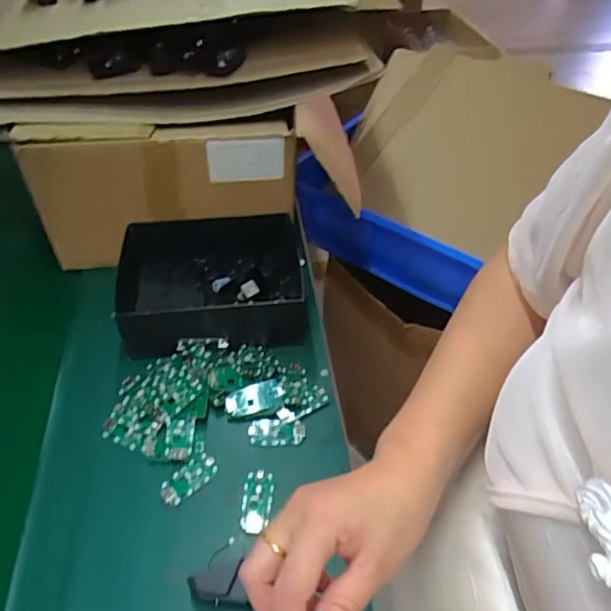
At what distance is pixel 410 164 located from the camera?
1.201 metres

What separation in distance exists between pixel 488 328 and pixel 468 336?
16mm

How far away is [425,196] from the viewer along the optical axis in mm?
1247

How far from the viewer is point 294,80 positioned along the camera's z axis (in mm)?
729

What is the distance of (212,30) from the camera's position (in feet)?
2.336

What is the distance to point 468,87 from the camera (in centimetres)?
119.7

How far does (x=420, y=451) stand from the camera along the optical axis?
1.046 ft

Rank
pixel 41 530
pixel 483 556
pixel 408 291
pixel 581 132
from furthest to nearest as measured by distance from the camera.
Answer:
pixel 581 132
pixel 408 291
pixel 41 530
pixel 483 556

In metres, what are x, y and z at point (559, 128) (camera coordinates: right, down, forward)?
(0.621, -0.433, 1.293)

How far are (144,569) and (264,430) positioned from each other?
0.615 ft

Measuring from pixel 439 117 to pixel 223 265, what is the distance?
0.676 metres

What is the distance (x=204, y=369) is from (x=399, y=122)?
0.874m

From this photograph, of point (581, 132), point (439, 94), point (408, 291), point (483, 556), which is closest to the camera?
point (483, 556)

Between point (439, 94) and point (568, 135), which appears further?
point (568, 135)

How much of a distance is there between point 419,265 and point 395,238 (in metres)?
0.070

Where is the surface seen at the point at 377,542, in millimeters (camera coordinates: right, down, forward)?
(38, 125, 281)

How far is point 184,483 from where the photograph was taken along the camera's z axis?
22.62 inches

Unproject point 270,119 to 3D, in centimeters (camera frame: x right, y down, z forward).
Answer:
(-4.9, -26.3, 74.4)

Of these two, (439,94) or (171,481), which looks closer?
(171,481)

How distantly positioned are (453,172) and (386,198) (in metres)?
0.184

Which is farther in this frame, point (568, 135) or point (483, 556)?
point (568, 135)

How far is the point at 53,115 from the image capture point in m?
0.701

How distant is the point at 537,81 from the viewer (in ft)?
4.038
